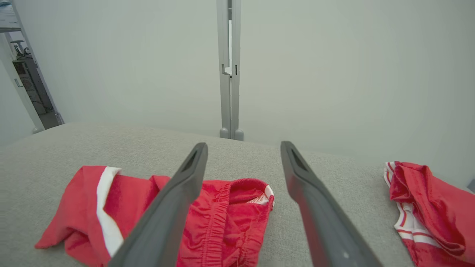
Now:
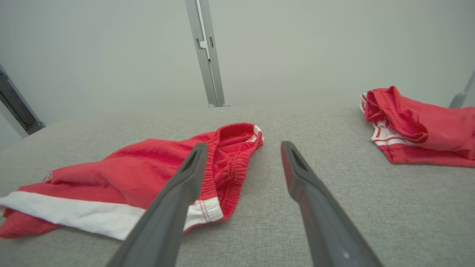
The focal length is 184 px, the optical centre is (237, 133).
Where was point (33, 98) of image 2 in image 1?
[55, 89]
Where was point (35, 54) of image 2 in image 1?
[65, 49]
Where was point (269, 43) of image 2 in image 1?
[294, 79]
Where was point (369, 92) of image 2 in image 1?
[397, 165]
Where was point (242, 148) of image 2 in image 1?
[250, 212]
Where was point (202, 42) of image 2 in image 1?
[226, 68]
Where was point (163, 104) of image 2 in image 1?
[177, 119]
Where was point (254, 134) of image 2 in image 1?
[264, 194]
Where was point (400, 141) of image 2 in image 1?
[428, 240]
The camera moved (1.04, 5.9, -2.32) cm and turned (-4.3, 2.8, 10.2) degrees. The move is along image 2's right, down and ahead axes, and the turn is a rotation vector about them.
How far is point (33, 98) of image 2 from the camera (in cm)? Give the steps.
Same point in image 1: (55, 89)
Lens distortion: too large to triangulate
Estimated depth: about 89.8 cm
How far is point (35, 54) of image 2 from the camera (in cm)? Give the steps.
Same point in image 1: (65, 49)
Lens distortion: too large to triangulate
Estimated depth: about 76.7 cm
